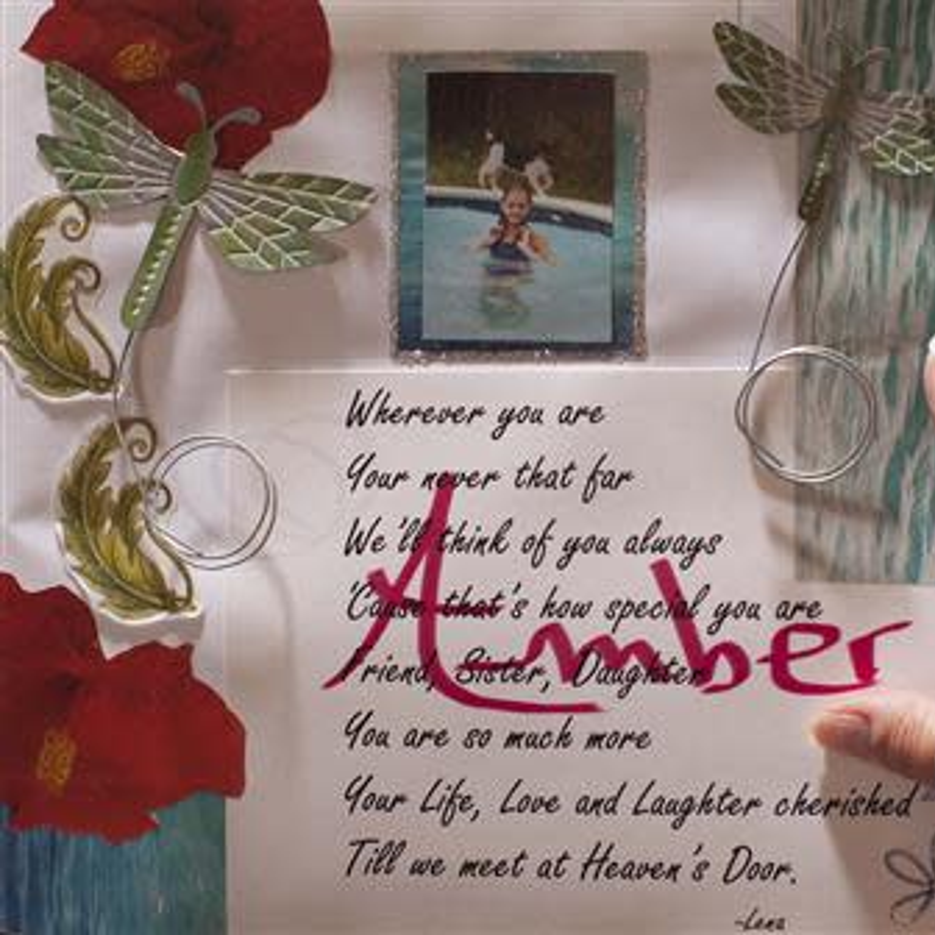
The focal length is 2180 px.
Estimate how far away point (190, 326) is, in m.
0.617
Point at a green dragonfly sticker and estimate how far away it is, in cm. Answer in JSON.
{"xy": [187, 190], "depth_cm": 61.6}
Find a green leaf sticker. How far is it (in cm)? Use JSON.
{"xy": [121, 530], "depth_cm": 61.8}
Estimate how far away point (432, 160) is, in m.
0.610
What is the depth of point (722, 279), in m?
0.610
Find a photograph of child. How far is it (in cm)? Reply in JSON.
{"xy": [518, 201], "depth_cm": 60.8}
